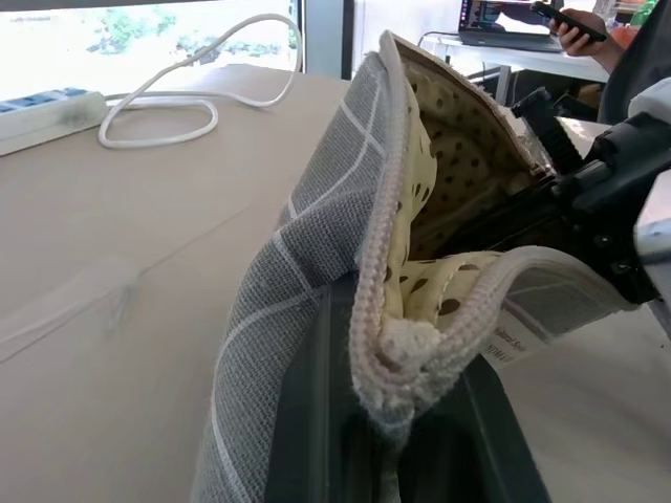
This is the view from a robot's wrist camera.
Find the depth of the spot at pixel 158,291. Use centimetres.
Roughly 23.2 centimetres.
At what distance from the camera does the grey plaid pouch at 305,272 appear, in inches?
It's about 3.7 inches away.
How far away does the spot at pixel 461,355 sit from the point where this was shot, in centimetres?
Somewhere near 6.0 centimetres.
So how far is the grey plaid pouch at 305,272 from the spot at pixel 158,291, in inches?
6.6 inches or so.
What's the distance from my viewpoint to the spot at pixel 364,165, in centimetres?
10.3 centimetres, roughly.
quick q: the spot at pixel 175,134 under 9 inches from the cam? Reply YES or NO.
NO
